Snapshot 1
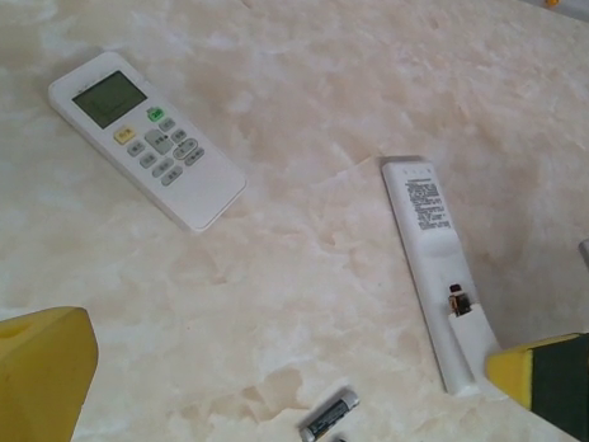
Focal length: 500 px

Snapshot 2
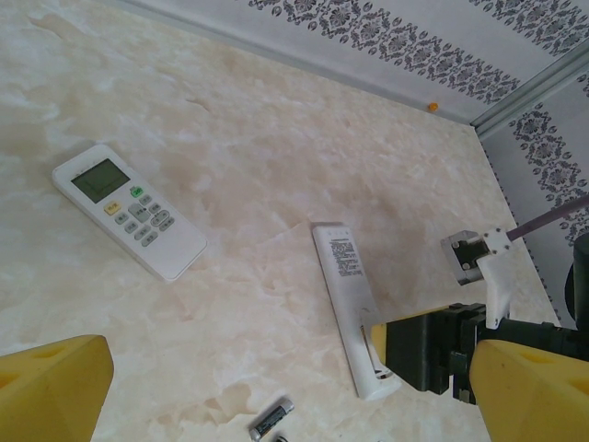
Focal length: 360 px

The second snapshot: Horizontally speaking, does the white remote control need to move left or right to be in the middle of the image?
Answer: Right.
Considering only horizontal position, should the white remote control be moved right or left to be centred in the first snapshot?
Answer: Right.
